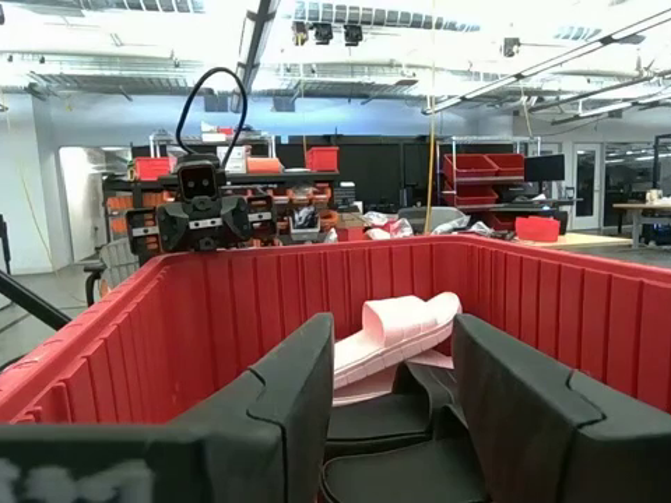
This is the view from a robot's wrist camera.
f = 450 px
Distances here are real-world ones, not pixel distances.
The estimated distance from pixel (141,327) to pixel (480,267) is 0.4 m.
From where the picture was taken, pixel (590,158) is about 5.9 m away.
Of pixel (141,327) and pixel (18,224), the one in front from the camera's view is pixel (141,327).
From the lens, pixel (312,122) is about 5.5 m away.
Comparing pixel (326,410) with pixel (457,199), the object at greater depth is pixel (457,199).
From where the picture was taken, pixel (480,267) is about 0.6 m away.
